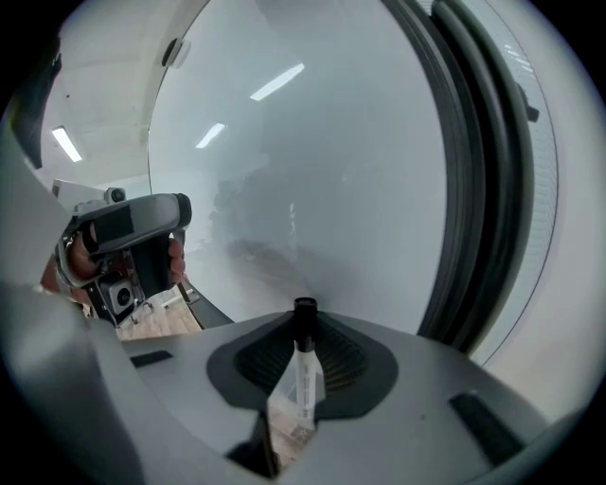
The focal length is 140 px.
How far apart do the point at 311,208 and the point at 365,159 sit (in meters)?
0.046

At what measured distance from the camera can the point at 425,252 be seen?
0.214 feet

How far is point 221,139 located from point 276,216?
0.119 m

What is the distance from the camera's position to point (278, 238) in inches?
4.83

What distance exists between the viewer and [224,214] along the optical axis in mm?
162

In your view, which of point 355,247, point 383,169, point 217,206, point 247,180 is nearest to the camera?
point 383,169

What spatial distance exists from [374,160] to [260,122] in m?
0.096

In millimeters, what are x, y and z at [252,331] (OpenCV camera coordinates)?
(-30, 51, 70)

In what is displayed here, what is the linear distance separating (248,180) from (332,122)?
0.088m

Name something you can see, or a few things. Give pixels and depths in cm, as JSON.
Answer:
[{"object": "whiteboard marker", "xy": [304, 370], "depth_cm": 10.6}]

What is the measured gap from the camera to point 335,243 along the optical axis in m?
0.095

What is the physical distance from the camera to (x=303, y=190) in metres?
0.096

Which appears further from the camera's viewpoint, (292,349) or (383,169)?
(292,349)

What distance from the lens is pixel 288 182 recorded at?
10.0 cm

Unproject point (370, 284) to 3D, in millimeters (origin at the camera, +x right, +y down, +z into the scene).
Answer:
(44, 29, 89)

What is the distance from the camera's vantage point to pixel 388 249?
0.077m

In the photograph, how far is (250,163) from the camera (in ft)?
0.376

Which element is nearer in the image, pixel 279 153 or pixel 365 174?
pixel 365 174
